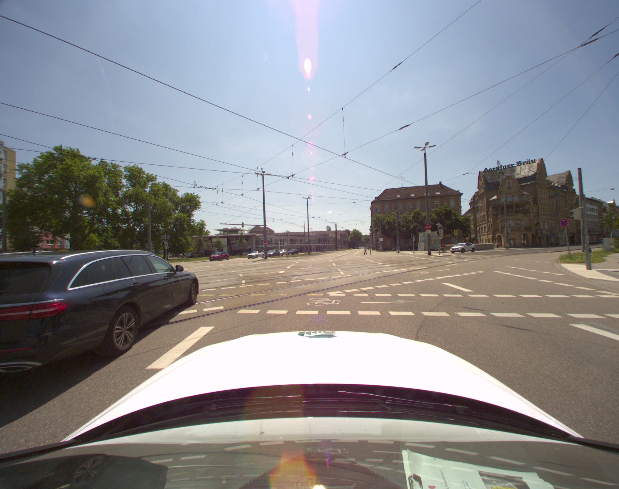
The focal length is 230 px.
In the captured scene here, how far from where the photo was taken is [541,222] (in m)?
68.3

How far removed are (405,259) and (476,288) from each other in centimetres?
1642

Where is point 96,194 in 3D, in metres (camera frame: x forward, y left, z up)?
(37.78, 35.43, 7.92)

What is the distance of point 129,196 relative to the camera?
4276 cm

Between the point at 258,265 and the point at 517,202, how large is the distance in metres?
72.3

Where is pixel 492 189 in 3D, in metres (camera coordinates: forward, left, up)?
(76.93, -59.34, 17.53)

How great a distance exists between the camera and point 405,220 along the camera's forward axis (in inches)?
2764

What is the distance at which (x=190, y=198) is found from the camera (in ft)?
195

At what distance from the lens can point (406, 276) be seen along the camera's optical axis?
34.7 feet

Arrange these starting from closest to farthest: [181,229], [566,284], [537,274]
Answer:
1. [566,284]
2. [537,274]
3. [181,229]

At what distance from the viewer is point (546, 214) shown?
72448 millimetres

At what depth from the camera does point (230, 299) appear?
674 cm

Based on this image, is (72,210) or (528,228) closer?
(72,210)

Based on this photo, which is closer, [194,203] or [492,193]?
[194,203]

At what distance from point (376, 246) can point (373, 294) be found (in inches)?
2705

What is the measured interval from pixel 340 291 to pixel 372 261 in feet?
52.0

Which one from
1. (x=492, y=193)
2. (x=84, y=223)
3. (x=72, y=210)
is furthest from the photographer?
(x=492, y=193)

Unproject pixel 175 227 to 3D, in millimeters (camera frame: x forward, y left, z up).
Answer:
(55731, 33268, 3621)

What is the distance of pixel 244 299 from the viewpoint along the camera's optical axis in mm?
6628

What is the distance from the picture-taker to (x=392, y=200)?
70.8 meters

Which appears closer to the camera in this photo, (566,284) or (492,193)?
(566,284)

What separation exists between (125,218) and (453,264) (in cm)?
5475

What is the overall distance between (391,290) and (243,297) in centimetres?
469
